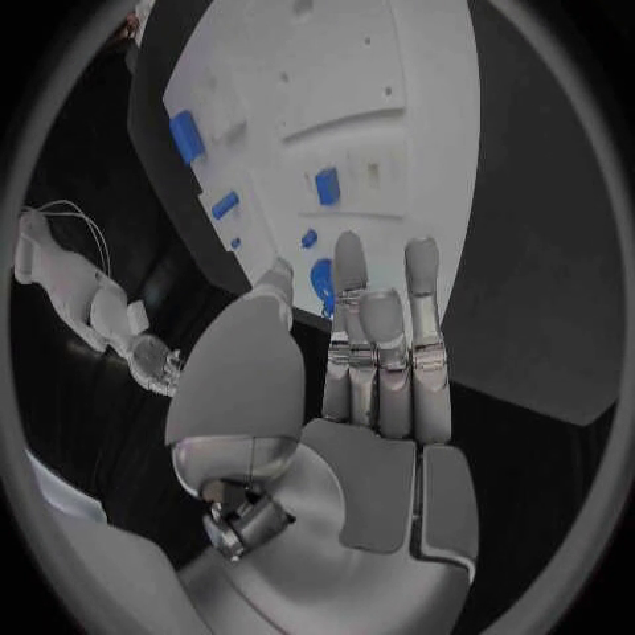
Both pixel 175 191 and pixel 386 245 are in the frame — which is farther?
pixel 175 191

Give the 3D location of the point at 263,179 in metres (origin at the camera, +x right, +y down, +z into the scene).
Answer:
(-0.064, -0.125, 0.174)

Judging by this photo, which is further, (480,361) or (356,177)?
(480,361)

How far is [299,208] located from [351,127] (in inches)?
3.41

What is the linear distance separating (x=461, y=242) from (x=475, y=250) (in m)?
0.02

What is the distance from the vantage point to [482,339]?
0.16m

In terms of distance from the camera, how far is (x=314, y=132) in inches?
4.77

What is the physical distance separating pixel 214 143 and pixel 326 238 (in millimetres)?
185

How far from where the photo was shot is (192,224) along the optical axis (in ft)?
1.15

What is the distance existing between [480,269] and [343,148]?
0.475ft

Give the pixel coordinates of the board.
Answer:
(397, 80)

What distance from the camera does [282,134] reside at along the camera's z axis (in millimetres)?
127

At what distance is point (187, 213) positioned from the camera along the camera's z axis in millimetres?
331

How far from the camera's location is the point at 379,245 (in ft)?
0.54

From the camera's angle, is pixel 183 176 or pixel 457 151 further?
pixel 183 176

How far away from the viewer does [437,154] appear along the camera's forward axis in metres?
0.09

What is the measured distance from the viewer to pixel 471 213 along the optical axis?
102mm

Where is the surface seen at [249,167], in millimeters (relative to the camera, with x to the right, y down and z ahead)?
(-83, -140, 172)
